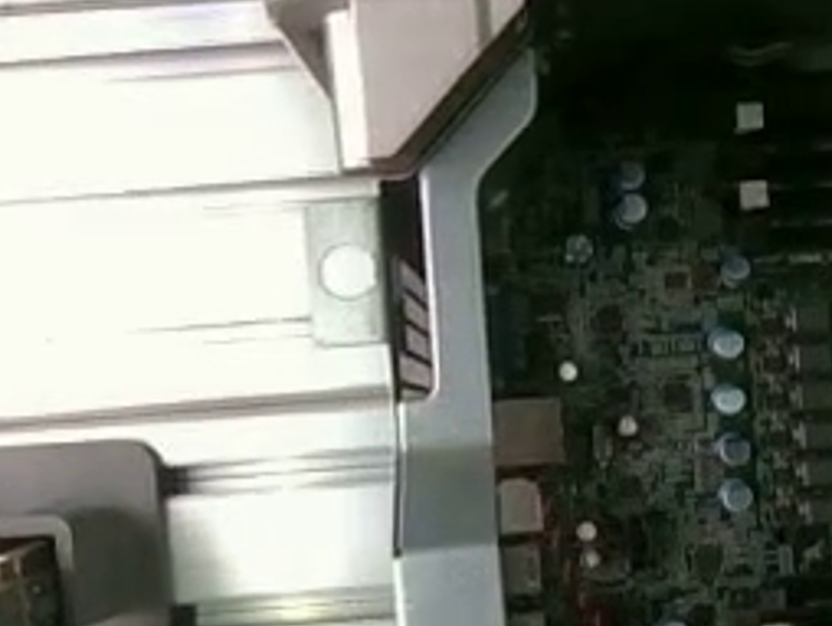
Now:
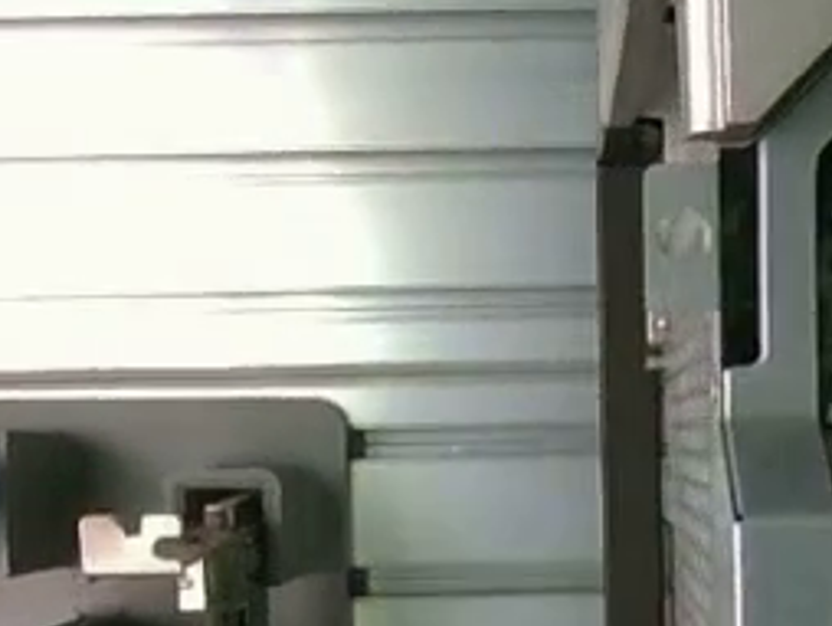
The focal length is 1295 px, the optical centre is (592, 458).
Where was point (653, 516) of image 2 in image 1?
hidden
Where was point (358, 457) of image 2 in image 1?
[174, 494]
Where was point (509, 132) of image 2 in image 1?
[301, 162]
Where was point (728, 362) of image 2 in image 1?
[402, 395]
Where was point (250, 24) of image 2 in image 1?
[38, 70]
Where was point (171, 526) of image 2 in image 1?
out of view
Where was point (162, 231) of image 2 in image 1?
out of view
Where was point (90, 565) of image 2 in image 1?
out of view
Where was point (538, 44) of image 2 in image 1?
hidden
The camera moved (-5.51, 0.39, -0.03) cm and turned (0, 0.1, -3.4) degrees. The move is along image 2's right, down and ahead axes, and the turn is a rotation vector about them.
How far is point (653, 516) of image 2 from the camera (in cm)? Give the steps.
Match in image 1: hidden, so can't triangulate
Depth: about 35.6 cm
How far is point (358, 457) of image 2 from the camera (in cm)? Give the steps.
Match in image 1: (174, 494)
Lens distortion: small
Corrected for the turn = (174, 494) rotated by (0, -0.1, 3.4) degrees = (170, 469)
Parallax in x = 170 - 358 = -188 px
Pixels from centre = 170 - 592 = -422 px
Depth = (focal length * move right - pixels from centre * move ahead) / parallax = (1295 * (-5.51) - (-422) * (-0.03)) / (-188) = (-7135.45 - 12.66) / (-188) = -7148.11 / (-188) = 38.0 cm
